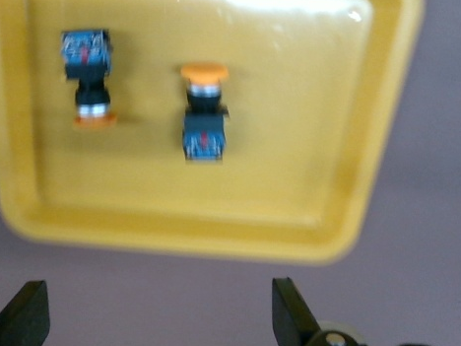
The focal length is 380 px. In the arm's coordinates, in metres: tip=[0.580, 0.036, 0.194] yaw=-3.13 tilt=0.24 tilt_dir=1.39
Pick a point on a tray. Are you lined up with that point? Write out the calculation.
Tray: pixel (301, 105)
Going straight down, the gripper lands at: (180, 146)
Gap right in the picture ≈ 0.106 m
Gap up in the picture ≈ 0.030 m
Picture right, in the arm's axes = (cos(yaw), sin(yaw)) = (cos(-3.13), sin(-3.13)) = (-1.000, -0.012)
Picture up, in the arm's axes = (-sin(yaw), cos(yaw)) = (0.012, -1.000)
Move = gap right × picture right + gap up × picture up = 0.106 × (-1.000, -0.012) + 0.030 × (0.012, -1.000) = (-0.106, -0.031) m
Goal = tip + move = (0.580, 0.036) + (-0.106, -0.031) = (0.474, 0.005) m
Length of the move = √((-0.106)² + (-0.031)²) = 0.110 m
Lined up (within 0.02 m)? 0.110 ≥ 0.02, so no
